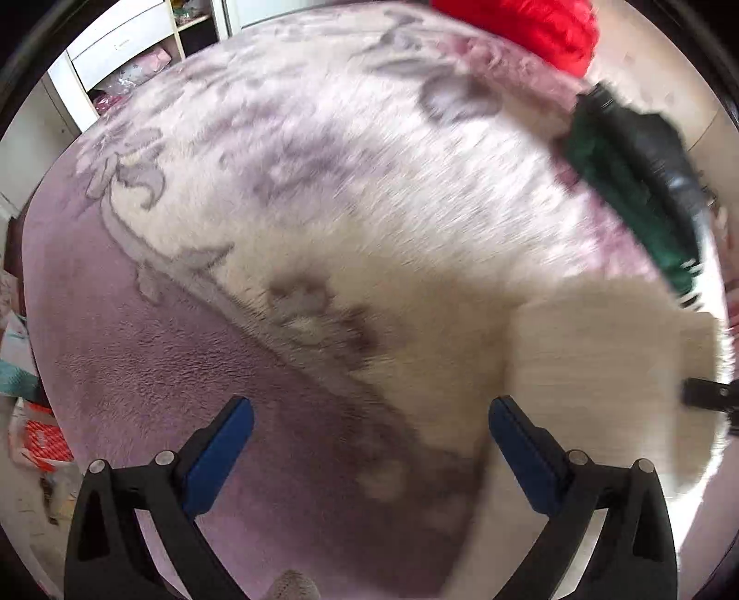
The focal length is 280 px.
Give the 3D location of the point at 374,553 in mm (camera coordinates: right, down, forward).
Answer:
(3, 171, 145)

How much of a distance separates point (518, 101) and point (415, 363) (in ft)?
1.520

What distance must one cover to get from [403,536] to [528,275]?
230 mm

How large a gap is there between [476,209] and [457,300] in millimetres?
91

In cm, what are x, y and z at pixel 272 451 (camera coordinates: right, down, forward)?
(-6.3, 9.1, 16.1)

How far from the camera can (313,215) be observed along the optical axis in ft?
0.698

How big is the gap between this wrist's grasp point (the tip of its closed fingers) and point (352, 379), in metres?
0.052

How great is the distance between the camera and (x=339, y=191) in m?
0.223

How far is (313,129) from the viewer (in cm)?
24.6

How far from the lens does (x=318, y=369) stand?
179 mm

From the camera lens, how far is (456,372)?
188 mm

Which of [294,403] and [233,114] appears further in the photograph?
[233,114]

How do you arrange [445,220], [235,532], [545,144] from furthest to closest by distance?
[545,144]
[445,220]
[235,532]

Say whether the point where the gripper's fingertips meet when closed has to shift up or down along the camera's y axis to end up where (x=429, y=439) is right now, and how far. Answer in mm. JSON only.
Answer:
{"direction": "down", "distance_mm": 52}

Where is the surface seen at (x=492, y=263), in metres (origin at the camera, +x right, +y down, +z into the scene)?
(0.099, -0.039, 0.216)

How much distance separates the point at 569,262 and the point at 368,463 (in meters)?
0.253

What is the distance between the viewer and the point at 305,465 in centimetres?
16.1

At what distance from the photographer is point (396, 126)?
0.259 metres

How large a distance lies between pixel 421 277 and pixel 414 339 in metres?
0.046

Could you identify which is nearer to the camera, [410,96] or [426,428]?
[426,428]

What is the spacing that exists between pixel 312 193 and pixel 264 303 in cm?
10.2

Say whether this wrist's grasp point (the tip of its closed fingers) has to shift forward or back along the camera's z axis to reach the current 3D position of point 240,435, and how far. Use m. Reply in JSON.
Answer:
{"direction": "back", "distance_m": 0.034}

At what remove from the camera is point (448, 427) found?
6.99 inches

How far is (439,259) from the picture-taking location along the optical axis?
211 millimetres

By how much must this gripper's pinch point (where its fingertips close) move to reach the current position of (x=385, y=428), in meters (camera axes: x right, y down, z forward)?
(0.010, 0.042, 0.043)

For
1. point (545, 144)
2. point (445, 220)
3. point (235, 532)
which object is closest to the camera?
point (235, 532)

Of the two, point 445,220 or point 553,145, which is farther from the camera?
point 553,145
